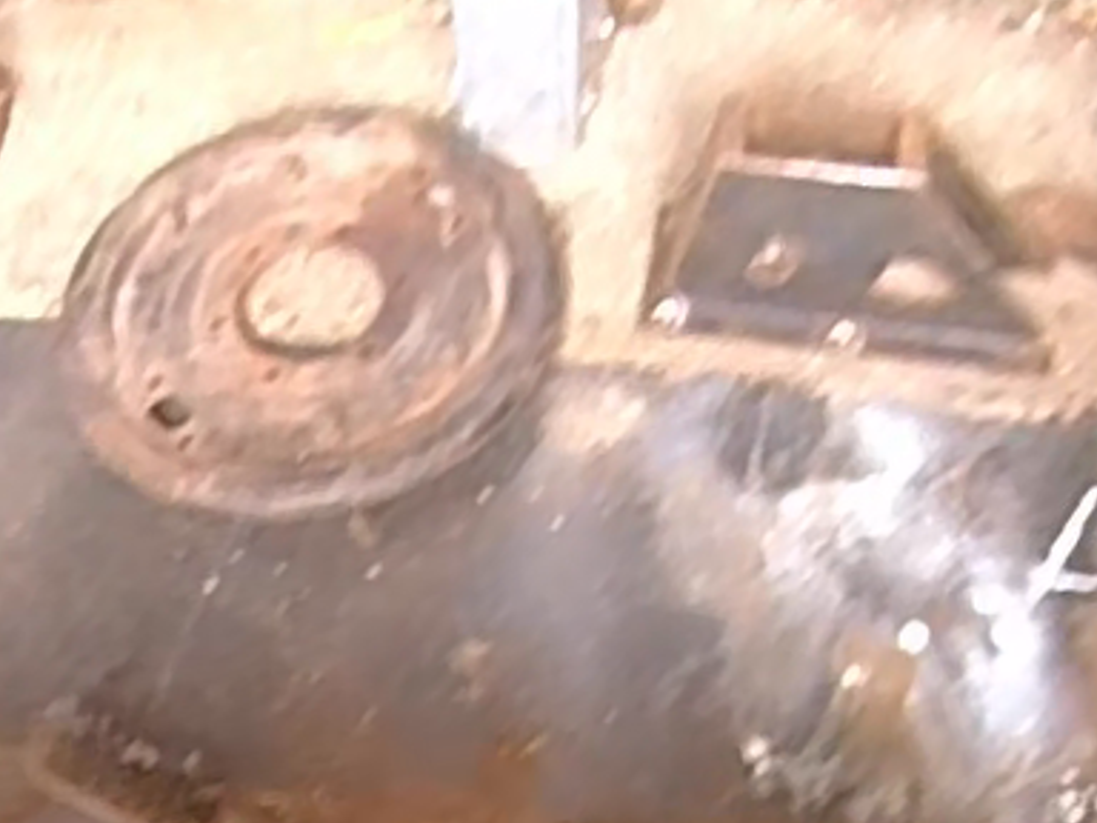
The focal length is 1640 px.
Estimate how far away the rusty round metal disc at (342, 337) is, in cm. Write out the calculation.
Edge pixels: (59, 312), (561, 312)
Physical span ≈ 31.1 cm
Span in the image = 561 − 59 = 502 px
Depth = focal length × physical span / span in the image = 1640 × 31.1 / 502 = 101.6 cm
